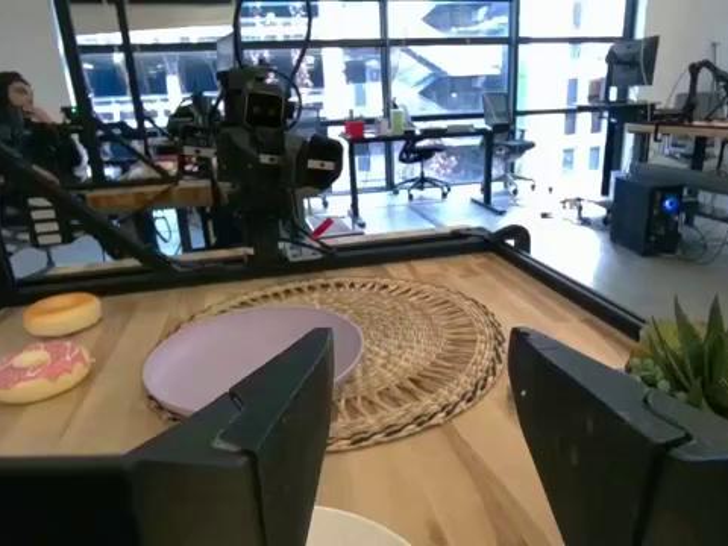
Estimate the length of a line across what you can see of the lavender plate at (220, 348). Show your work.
True span ≈ 19.7 cm
Edge pixels: (143, 379), (359, 329)
Span in the image = √((359 - 143)² + (379 - 329)²) = 222 px
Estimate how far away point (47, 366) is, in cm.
46.3
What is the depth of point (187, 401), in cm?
40.6
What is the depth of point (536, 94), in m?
4.63
